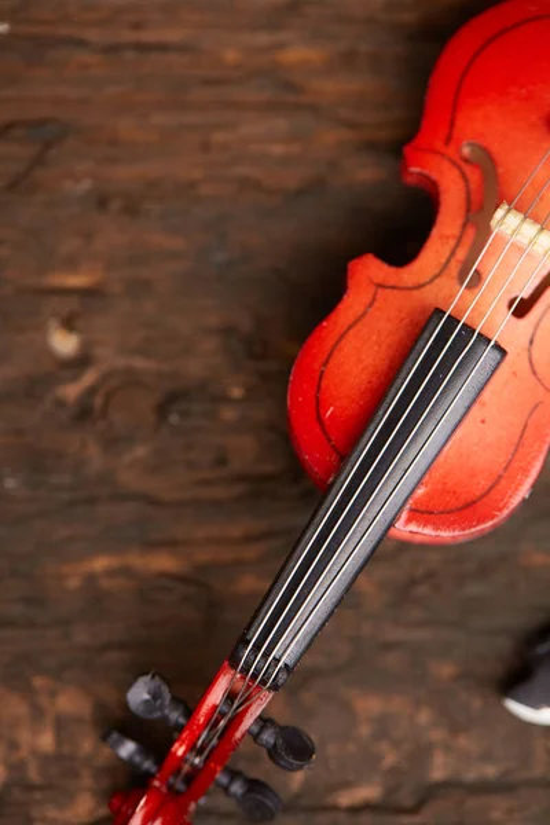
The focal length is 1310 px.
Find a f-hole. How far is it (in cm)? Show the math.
Location: (483, 215)
Edges: (473, 288), (484, 149)
Apparent size = √((484 - 473)² + (288 - 149)²) = 139 px
Physical size ≈ 1.5 cm
Distance from the camera = focal length × physical size / apparent size = 1310 × 1.5 / 139 = 14.1 cm
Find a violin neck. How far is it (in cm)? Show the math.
Location: (369, 494)
Edges: (253, 675), (470, 329)
Apparent size = √((470 - 253)² + (675 - 329)²) = 408 px
Physical size ≈ 4.3 cm
Distance from the camera = focal length × physical size / apparent size = 1310 × 4.3 / 408 = 13.8 cm
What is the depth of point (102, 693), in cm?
15.7
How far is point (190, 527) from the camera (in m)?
0.160
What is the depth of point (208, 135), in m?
0.163
